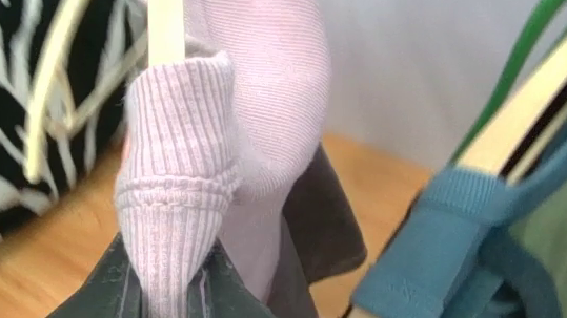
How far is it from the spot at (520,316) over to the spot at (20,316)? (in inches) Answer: 23.4 inches
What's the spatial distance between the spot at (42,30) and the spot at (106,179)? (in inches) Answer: 9.2 inches
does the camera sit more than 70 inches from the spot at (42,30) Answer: no
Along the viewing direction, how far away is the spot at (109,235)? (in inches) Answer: 34.3 inches
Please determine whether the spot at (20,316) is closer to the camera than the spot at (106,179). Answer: yes
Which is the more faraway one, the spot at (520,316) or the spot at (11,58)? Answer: the spot at (11,58)
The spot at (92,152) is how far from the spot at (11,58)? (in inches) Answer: 6.8 inches
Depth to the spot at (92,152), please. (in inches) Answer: 35.6 inches
